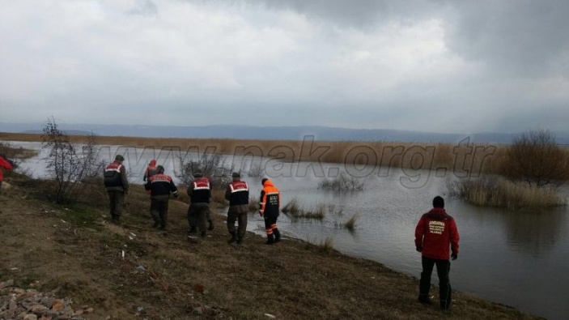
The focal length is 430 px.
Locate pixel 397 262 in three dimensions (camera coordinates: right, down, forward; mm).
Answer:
(2932, 2659, 11203)

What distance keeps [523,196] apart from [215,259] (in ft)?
53.5

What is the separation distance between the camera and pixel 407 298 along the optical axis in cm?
770

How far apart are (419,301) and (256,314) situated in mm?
3132

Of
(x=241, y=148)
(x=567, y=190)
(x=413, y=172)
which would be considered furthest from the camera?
(x=241, y=148)

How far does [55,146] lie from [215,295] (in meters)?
7.59

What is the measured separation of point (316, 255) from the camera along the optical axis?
35.3 ft

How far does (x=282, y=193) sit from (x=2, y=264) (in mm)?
17643

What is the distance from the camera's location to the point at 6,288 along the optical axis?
215 inches

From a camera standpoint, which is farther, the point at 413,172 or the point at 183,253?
the point at 413,172

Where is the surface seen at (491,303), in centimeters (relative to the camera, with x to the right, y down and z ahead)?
(390, 270, 816)

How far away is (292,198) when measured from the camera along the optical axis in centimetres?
2088

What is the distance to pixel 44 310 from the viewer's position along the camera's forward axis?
189 inches

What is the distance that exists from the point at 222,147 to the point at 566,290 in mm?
49534

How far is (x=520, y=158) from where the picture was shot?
75.0 ft

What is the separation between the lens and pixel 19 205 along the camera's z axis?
31.9 feet

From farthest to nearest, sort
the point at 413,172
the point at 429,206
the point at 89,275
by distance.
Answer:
the point at 413,172 → the point at 429,206 → the point at 89,275

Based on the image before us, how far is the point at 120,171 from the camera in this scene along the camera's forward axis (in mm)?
10719

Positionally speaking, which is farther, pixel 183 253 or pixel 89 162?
pixel 89 162

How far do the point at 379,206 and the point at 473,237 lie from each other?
568cm

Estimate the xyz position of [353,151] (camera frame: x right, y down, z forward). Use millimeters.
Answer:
(6479, -838, 40781)

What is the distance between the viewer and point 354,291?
7.90 metres

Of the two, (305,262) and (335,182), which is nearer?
(305,262)
